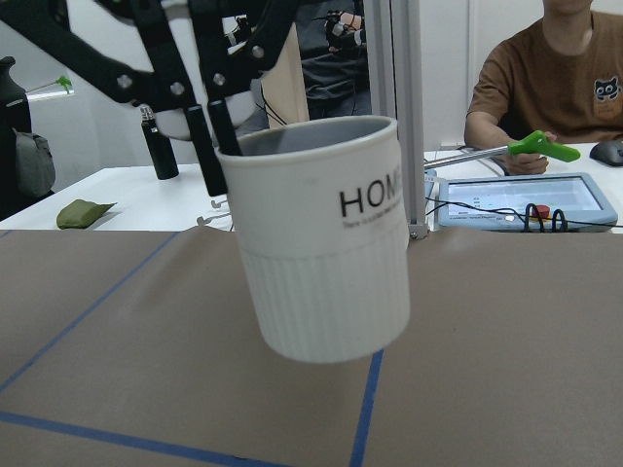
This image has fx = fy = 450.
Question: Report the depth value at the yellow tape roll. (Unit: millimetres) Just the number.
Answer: not in this picture

Question: Which of the two, the point at x=202, y=411 or the point at x=282, y=199, is further from the camera?
Answer: point at x=202, y=411

Question: depth from camera for the point at x=286, y=395
(Unit: millimetres) Just the number.
Answer: 426

Question: Depth to the cup, please. (Unit: millimetres) Just the number.
Answer: 254

